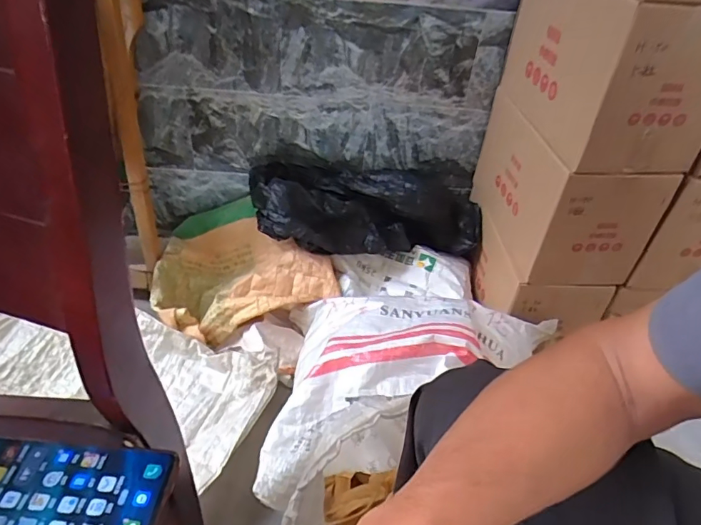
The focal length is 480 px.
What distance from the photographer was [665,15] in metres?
0.634

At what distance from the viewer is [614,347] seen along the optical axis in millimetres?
318

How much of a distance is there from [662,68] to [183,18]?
2.631ft

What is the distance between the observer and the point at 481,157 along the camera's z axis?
47.05 inches

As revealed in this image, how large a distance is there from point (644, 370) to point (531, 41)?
781 mm

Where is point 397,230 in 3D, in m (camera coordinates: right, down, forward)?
(0.108, -0.072, 1.092)

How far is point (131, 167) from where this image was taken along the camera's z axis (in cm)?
93.2

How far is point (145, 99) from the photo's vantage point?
101.2 cm

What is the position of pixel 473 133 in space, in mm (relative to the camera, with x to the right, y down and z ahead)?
(302, -318, 1177)

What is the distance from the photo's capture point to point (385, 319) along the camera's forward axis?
2.684 ft

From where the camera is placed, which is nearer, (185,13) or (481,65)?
(185,13)

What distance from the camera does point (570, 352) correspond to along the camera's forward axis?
1.074 feet

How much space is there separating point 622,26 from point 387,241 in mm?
574

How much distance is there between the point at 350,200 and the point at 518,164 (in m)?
0.356

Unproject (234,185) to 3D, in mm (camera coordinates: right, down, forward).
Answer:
(-282, -187, 1166)

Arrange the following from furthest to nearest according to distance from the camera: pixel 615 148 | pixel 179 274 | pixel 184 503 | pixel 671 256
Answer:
pixel 179 274 → pixel 671 256 → pixel 615 148 → pixel 184 503

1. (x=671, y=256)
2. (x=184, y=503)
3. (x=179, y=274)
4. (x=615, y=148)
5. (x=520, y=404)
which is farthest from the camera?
(x=179, y=274)

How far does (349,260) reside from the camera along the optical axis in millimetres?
1094

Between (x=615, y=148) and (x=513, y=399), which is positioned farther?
(x=615, y=148)

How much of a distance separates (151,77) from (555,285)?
90.7 cm

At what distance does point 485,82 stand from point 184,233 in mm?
794

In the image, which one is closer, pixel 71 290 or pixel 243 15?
pixel 71 290

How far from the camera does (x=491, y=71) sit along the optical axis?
110.9 centimetres
